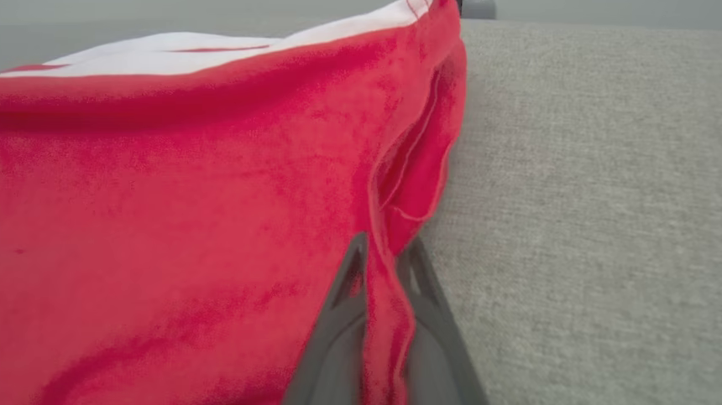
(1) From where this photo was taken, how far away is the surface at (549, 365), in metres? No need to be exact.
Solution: about 0.09 metres
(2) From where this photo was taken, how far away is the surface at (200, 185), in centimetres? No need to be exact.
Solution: about 14 centimetres
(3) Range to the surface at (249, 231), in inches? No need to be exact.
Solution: about 5 inches
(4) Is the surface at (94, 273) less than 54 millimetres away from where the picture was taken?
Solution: no
